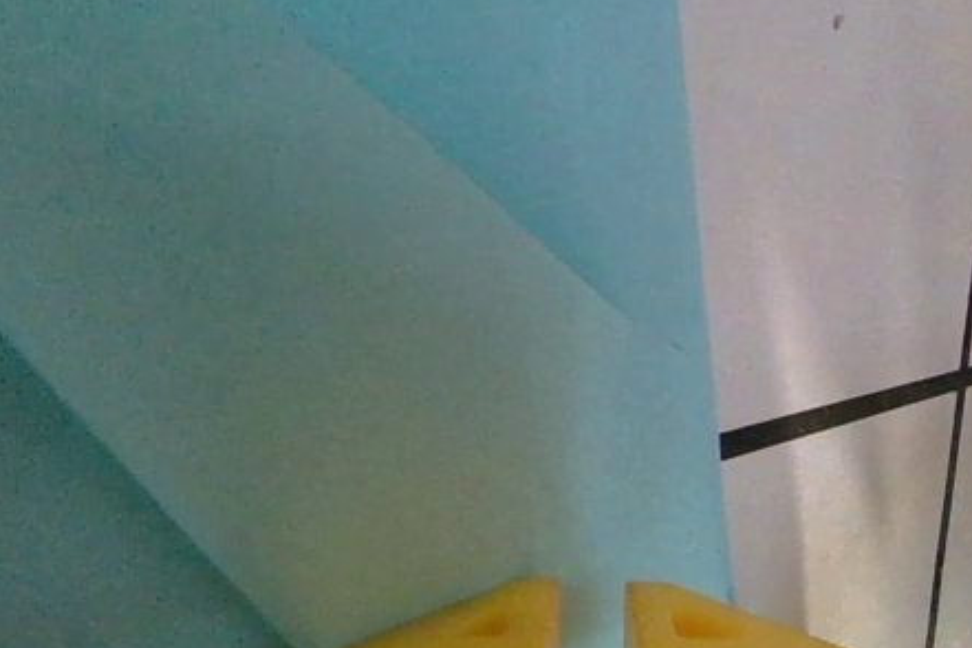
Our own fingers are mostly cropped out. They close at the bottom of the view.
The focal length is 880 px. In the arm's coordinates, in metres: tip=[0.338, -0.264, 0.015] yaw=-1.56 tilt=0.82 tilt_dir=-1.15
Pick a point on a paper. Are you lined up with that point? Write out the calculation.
Paper: at (316, 212)
Where the gripper would land if lowered straight down: (564, 609)
Gap right in the picture ≈ -0.028 m
Gap up in the picture ≈ 0.045 m
Picture right, in the arm's axes = (cos(yaw), sin(yaw)) = (cos(-1.56), sin(-1.56)) = (0.011, -1.000)
Picture up, in the arm's axes = (-sin(yaw), cos(yaw)) = (1.000, 0.011)
Move = gap right × picture right + gap up × picture up = -0.028 × (0.011, -1.000) + 0.045 × (1.000, 0.011) = (0.045, 0.028) m
New position = tip + move = (0.338, -0.264) + (0.045, 0.028) = (0.383, -0.236) m
Distance to move = √(0.045² + 0.028²) = 0.053 m
Lined up (within 0.02 m)? 0.053 ≥ 0.02, so no
